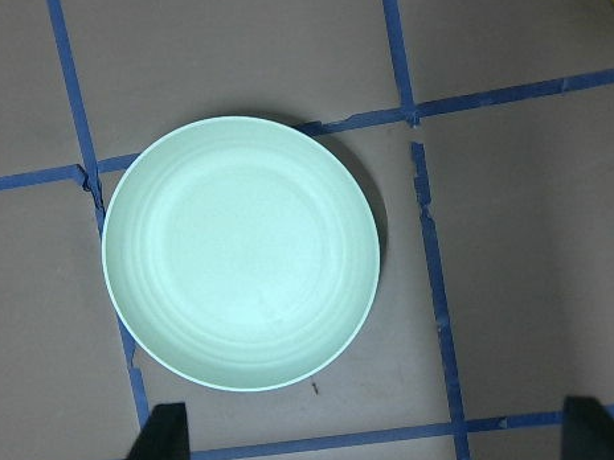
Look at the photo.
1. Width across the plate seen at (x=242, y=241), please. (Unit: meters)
0.199 m
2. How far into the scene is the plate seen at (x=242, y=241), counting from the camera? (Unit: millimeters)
456 mm
